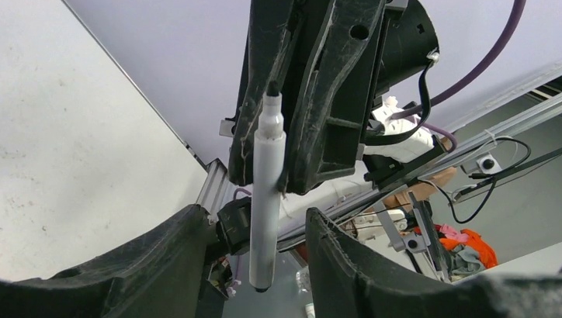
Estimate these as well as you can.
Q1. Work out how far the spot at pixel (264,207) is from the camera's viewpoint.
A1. Approximately 4.1 inches

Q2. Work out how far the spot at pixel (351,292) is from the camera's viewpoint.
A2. Approximately 2.5 inches

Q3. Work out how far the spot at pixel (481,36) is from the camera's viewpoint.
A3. Approximately 30.0 inches

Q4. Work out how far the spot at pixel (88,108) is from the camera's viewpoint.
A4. Approximately 21.9 inches

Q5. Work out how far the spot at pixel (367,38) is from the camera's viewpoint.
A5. Approximately 5.6 inches

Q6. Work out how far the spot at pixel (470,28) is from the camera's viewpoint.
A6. Approximately 29.7 inches

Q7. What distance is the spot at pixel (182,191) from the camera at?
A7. Approximately 26.7 inches

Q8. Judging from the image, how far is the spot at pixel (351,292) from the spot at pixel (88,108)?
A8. Approximately 23.9 inches

